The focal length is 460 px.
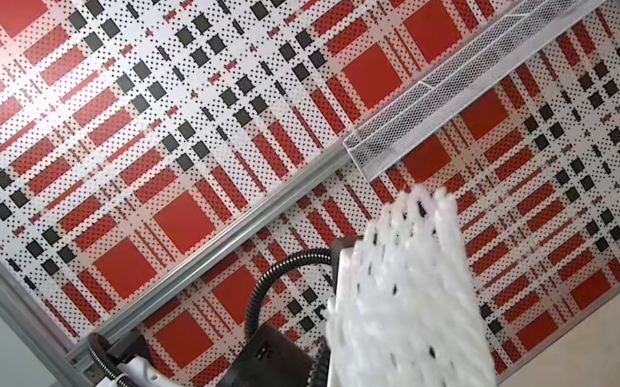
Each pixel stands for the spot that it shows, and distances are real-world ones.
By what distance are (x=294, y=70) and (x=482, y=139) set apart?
316 millimetres

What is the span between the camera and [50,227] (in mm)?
760

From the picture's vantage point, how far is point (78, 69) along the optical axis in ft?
2.352

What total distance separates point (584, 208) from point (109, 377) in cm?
71.1

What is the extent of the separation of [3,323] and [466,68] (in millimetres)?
819

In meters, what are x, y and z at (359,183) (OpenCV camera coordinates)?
(0.084, -0.016, 0.734)

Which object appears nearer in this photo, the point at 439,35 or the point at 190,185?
the point at 439,35

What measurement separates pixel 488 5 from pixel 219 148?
46.7 centimetres

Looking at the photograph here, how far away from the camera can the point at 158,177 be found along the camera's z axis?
2.432 ft

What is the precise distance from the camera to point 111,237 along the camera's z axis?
76.0cm

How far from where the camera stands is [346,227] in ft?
2.447

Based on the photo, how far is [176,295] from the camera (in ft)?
2.529

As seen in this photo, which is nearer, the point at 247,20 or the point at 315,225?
the point at 247,20

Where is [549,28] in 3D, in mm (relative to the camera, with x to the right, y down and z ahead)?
(338, -218, 603)

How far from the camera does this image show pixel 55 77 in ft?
2.364

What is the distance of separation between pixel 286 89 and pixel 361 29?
0.143 metres

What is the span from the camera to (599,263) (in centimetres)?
73.8

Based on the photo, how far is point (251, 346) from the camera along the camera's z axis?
0.945ft

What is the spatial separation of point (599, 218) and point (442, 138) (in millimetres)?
302

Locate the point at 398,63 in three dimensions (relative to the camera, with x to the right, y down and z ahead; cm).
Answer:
(14.2, -19.0, 69.8)
